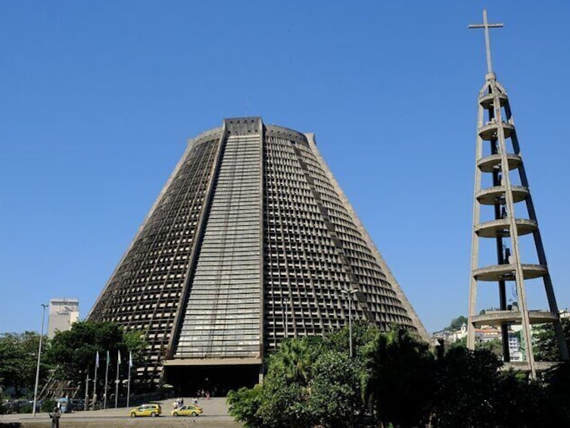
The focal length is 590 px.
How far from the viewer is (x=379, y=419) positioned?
1361 inches

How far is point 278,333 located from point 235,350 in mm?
5883

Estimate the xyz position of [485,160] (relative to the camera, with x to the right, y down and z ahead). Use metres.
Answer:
(16.88, -4.45, 49.88)

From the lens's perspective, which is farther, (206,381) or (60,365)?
(206,381)

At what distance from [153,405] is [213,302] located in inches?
1021

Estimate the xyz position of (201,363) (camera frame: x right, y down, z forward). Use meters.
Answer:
(-9.92, 17.76, 70.32)

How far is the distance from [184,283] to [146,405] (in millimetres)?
27670

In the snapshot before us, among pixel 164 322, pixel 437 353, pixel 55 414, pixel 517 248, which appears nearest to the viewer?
pixel 55 414

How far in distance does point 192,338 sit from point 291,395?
38.7 metres

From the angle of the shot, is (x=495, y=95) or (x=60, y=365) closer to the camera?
(x=495, y=95)

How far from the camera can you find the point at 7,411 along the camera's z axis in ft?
198

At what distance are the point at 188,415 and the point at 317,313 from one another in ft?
99.9

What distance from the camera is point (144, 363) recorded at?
69.3 metres

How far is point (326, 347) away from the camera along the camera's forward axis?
4414cm

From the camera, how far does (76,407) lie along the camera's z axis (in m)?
59.1

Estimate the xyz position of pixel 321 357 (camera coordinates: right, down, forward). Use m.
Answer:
(2.28, 8.99, 37.14)

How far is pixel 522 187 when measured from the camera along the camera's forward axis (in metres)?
48.4

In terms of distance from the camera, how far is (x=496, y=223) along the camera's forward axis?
47255mm

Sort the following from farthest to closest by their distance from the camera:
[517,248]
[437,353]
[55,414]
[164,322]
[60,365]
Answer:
[164,322] → [60,365] → [517,248] → [437,353] → [55,414]

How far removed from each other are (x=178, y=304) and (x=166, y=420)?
109ft

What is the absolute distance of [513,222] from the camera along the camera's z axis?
153 feet

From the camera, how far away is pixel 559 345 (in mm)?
46406
